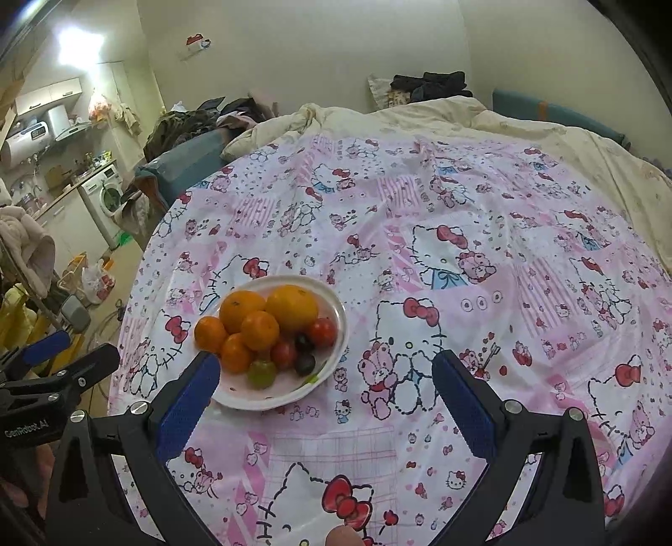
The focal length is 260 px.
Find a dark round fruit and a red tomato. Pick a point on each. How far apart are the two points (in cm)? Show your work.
Dark round fruit: pixel (304, 364), depth ≈ 26.1 cm
Red tomato: pixel (323, 332), depth ≈ 27.5 cm
Gap in the image plane ≈ 3.7 cm
Depth gap = 27.5 − 26.1 = 1.4 cm
Distance = √(gap in the image plane² + depth gap²) = √(3.7² + 1.4²) = 4.0 cm
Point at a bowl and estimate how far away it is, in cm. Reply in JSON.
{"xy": [234, 393], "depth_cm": 24.9}
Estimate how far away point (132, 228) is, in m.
0.71
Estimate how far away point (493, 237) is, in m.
0.33
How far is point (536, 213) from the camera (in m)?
0.35
